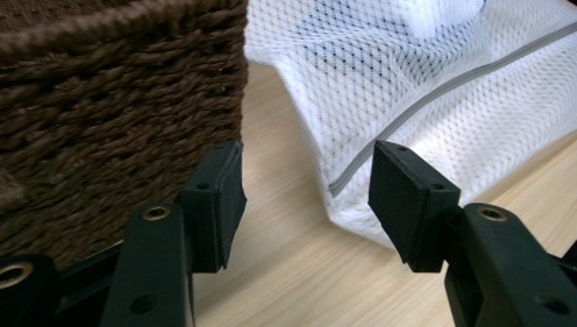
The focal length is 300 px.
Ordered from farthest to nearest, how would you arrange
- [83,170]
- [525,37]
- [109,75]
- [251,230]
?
[525,37]
[251,230]
[83,170]
[109,75]

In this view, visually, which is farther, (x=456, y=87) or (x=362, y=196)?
(x=456, y=87)

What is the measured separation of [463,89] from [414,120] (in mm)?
65

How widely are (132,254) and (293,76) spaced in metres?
0.135

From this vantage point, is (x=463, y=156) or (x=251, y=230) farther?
(x=463, y=156)

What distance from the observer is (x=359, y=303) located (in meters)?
0.165

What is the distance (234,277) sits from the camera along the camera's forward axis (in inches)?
6.38

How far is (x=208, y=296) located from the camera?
0.155 metres

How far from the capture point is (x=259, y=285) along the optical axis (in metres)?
0.162

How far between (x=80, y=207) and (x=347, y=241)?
0.140 metres

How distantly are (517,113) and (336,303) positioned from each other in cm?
21.2

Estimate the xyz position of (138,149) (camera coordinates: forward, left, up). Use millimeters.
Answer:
(118, 60, 6)

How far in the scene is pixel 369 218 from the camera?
178 mm

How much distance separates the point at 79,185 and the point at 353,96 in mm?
145

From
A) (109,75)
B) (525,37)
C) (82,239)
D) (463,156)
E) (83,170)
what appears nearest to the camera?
(109,75)

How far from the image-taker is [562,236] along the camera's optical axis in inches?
8.21

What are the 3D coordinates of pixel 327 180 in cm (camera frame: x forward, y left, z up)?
(16.5, -2.2, -0.9)

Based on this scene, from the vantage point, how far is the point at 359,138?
17.7 cm

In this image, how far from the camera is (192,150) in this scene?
14.2cm

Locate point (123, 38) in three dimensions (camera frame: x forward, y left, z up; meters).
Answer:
(0.082, 0.046, 0.035)

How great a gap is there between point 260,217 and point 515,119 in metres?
0.217

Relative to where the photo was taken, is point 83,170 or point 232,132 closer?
point 83,170

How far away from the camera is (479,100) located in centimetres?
25.1
